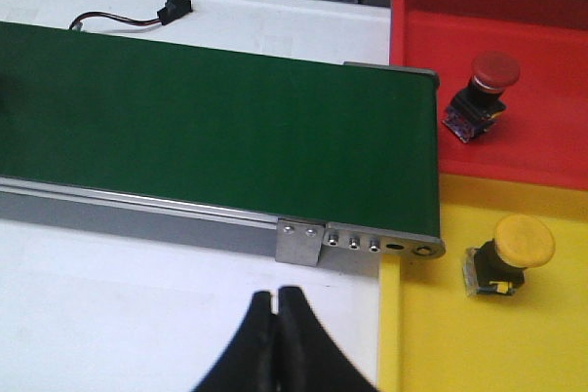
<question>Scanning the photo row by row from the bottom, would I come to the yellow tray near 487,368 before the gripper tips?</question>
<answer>Yes.</answer>
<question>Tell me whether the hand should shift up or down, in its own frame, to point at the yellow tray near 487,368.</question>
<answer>It's down.</answer>
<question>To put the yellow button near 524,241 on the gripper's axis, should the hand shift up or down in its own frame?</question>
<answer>You'd move down.</answer>
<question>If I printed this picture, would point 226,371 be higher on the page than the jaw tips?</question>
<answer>No.</answer>
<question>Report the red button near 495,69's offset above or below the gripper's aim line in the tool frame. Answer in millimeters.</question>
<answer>Move 31 millimeters up.</answer>
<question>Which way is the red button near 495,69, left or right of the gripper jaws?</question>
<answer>My answer: right.</answer>
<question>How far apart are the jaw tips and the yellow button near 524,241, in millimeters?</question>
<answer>250 millimeters.</answer>
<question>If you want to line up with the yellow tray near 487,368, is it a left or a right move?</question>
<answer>I'm going with right.</answer>
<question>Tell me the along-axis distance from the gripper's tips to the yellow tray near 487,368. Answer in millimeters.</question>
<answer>Something like 173 millimeters.</answer>
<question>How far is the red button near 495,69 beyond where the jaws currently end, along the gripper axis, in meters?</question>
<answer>The red button near 495,69: 0.296 meters.</answer>
